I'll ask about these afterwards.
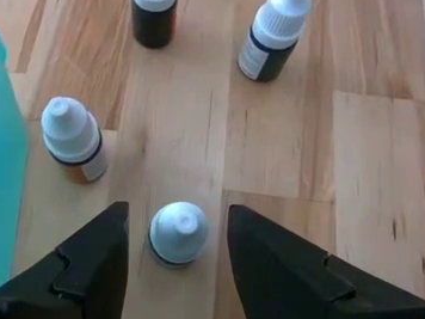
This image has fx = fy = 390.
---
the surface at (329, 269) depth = 7.2 centimeters
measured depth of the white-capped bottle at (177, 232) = 10.0 centimeters
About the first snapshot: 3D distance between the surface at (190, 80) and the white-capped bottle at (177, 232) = 8.5 centimeters
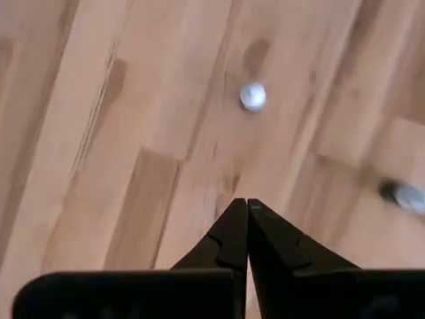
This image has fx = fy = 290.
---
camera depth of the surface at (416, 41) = 22.4 centimeters
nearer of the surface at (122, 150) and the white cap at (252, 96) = the white cap at (252, 96)
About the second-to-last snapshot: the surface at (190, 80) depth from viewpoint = 16.7 centimeters
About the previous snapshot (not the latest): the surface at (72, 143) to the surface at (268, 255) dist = 6.6 centimeters
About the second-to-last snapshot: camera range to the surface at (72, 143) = 11.2 centimeters
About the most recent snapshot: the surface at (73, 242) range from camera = 25.6 centimeters
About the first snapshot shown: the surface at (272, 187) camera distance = 15.7 centimeters
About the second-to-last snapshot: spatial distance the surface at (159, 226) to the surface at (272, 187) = 6.5 centimeters
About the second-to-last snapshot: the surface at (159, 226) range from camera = 10.5 centimeters
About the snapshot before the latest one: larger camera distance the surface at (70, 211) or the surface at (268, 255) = the surface at (70, 211)
